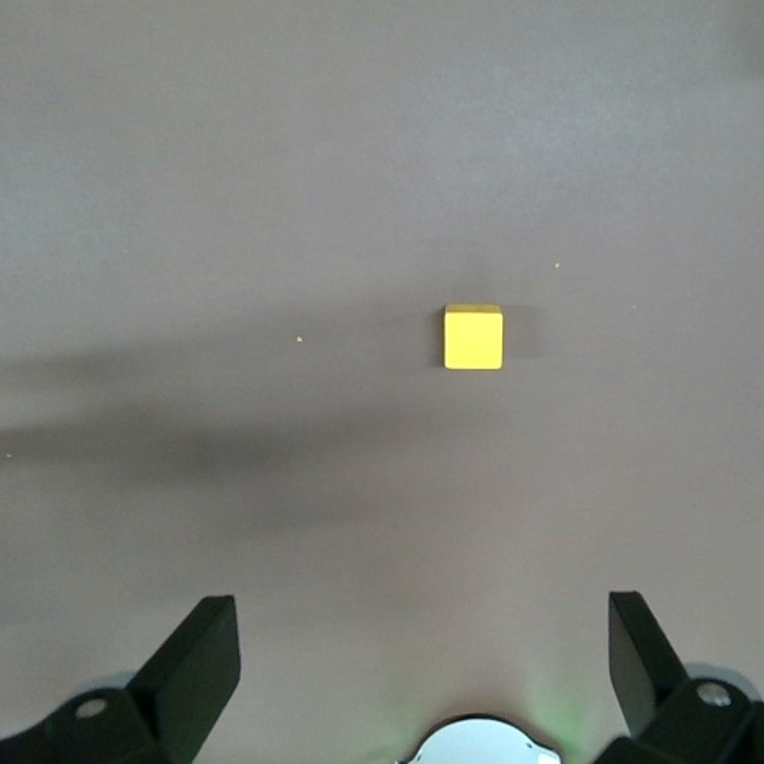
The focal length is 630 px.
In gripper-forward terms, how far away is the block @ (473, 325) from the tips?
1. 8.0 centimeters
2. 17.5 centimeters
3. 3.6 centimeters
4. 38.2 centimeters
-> 4
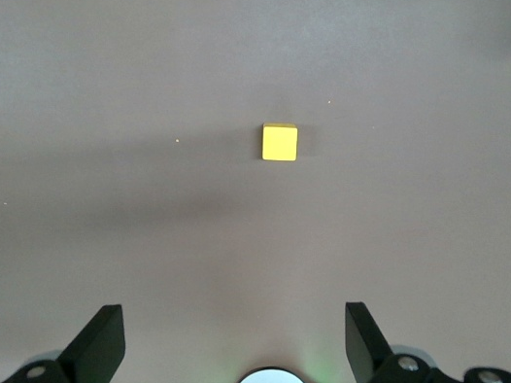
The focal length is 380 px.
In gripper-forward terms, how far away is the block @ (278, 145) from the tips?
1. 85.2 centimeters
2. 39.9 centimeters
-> 2
